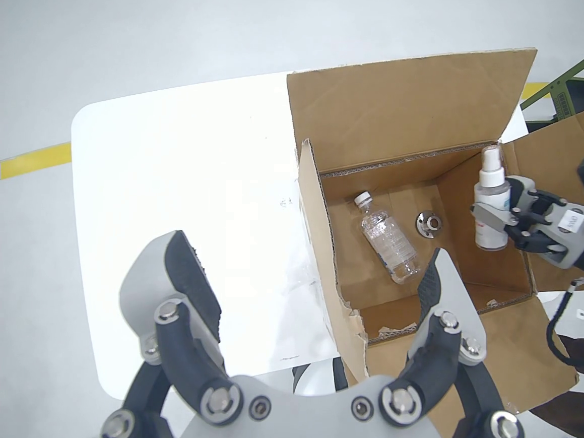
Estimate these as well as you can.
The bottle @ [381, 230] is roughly 6.1cm across.
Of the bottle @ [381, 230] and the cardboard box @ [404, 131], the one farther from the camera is the bottle.
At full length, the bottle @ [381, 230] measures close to 18.1cm.
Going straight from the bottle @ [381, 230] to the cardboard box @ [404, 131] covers 18.3cm.
